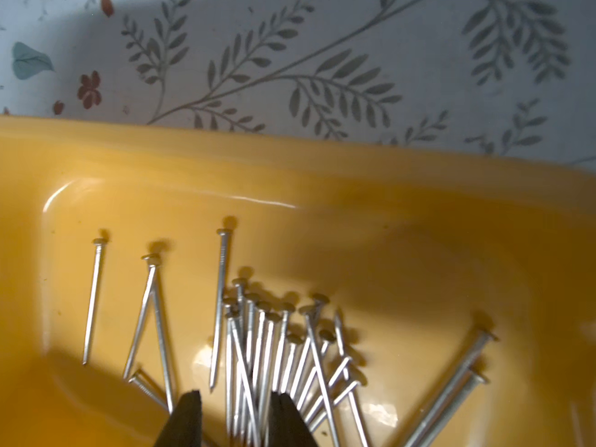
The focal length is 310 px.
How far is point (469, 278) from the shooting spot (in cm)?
11.6

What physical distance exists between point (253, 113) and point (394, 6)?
5.9 cm

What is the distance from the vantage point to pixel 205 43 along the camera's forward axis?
0.128m

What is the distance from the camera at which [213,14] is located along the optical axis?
0.126m

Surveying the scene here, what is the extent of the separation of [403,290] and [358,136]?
5.5cm

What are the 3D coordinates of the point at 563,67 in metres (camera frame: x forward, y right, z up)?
(0.110, 0.077, 0.043)

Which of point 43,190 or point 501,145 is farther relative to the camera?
point 43,190

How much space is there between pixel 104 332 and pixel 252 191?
0.114m

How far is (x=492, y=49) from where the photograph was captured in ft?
0.370

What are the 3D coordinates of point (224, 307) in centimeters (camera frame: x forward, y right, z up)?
(13.4, -3.4, -3.6)

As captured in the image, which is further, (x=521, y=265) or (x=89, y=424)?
(x=89, y=424)

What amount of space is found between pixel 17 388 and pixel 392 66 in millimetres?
234

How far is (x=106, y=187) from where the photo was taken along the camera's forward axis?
0.138 meters

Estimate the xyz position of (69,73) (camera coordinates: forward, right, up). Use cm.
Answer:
(14.2, -11.8, 7.3)

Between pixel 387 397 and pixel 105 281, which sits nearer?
pixel 387 397

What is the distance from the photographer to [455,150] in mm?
117

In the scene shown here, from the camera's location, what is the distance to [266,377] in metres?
0.132

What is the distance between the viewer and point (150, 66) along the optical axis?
0.133 meters

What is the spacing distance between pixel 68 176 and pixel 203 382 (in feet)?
0.387

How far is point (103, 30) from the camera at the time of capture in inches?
5.33

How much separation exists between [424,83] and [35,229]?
0.622ft
